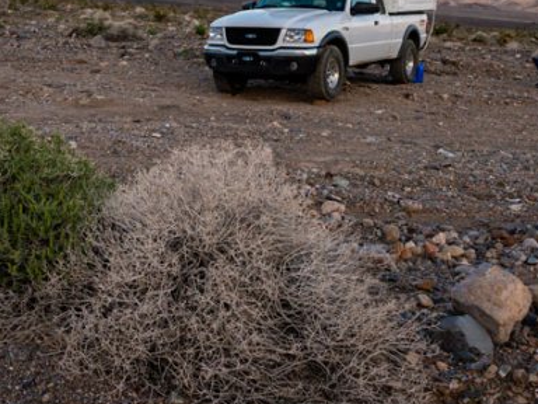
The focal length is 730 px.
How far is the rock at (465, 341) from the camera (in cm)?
347.3
